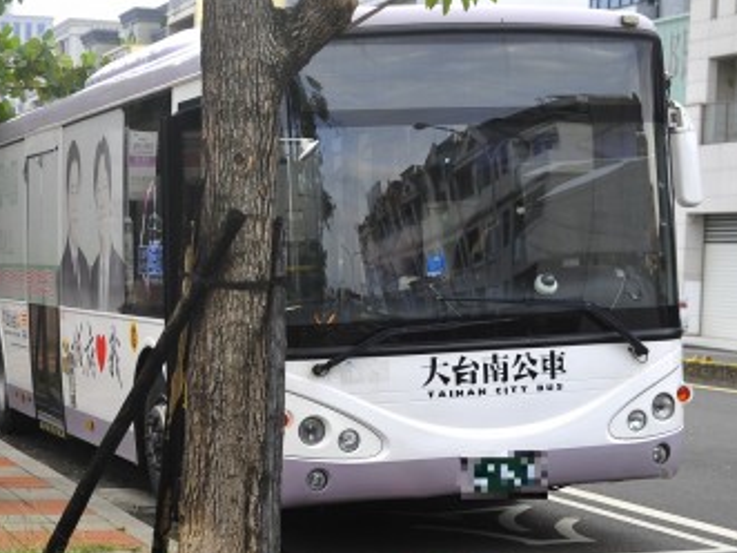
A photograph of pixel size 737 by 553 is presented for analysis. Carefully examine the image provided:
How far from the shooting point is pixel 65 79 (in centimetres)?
1747

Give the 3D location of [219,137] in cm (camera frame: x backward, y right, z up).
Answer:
(-636, -62, 57)

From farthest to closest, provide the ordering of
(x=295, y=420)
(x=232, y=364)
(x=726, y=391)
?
(x=726, y=391) > (x=295, y=420) > (x=232, y=364)

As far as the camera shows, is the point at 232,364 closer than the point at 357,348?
Yes

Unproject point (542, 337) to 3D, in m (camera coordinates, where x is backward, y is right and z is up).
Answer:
(-8.68, 0.97, -0.34)

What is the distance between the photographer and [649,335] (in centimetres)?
895

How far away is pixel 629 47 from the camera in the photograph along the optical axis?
356 inches

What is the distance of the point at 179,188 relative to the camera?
369 inches

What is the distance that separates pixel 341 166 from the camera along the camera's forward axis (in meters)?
8.46

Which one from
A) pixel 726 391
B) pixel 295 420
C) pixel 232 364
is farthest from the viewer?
pixel 726 391

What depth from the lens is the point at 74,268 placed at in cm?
1215

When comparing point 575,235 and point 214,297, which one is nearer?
point 214,297

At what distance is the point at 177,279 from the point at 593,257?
241 centimetres

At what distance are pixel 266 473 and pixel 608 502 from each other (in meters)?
5.26

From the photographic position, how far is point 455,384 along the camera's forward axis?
28.0ft

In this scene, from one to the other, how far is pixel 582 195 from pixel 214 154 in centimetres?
309

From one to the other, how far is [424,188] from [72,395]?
4652 millimetres

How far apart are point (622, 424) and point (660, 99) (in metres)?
1.89

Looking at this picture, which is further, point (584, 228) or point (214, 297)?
point (584, 228)

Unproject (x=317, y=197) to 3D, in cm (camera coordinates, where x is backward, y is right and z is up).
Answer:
(-840, -28, 43)

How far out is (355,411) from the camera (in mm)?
8346

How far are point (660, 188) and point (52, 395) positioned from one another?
19.4 ft

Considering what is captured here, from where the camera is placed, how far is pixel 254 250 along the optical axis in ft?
20.7
